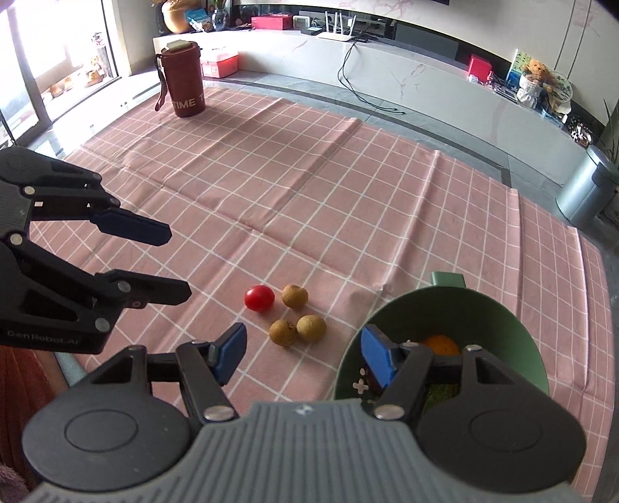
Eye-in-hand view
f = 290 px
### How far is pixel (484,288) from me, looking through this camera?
31.1 centimetres

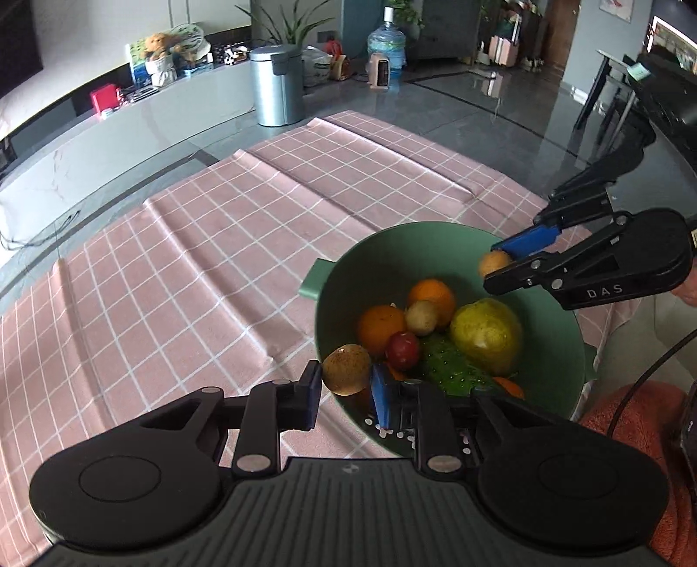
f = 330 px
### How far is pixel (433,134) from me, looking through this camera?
141.7 centimetres

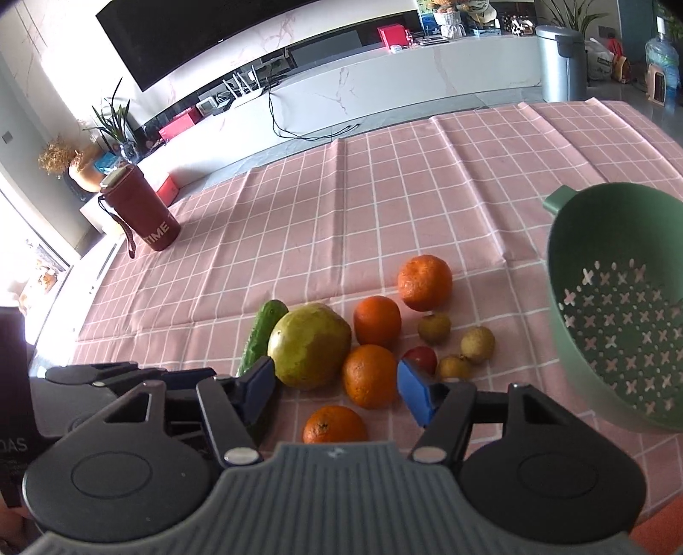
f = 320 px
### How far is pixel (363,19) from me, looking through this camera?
124.8 centimetres

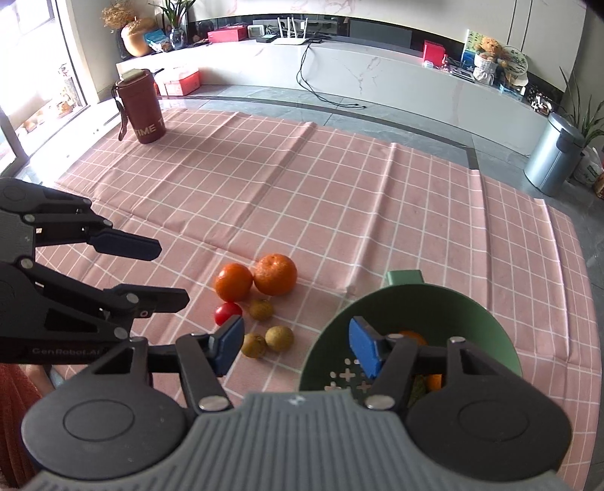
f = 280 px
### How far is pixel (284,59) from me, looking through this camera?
138.9 centimetres

